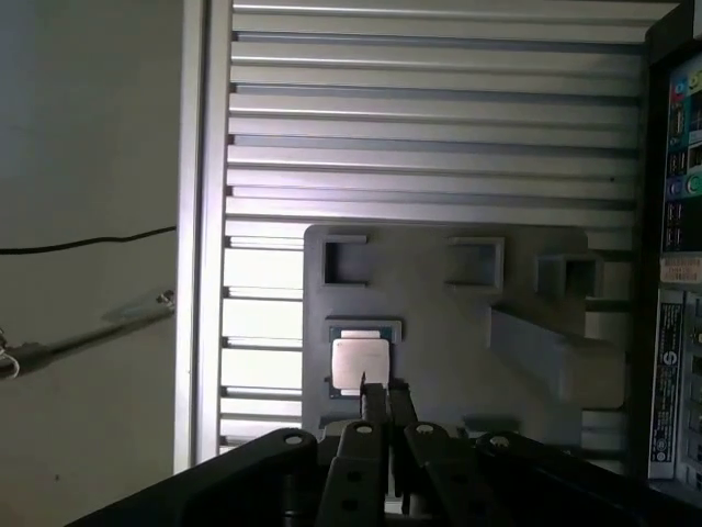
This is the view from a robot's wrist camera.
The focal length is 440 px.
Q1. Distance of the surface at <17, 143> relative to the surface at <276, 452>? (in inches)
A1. ~57.5 in

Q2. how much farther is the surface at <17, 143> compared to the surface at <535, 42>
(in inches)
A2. ~33.5 in

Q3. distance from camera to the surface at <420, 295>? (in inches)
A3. ~13.1 in

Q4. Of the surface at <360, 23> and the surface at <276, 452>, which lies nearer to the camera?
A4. The surface at <276, 452>

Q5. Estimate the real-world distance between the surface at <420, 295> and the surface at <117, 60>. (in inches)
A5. ~48.6 in

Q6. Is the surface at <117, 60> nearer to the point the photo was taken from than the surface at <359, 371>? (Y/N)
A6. N

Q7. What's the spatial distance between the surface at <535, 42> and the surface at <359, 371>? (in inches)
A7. ~11.2 in

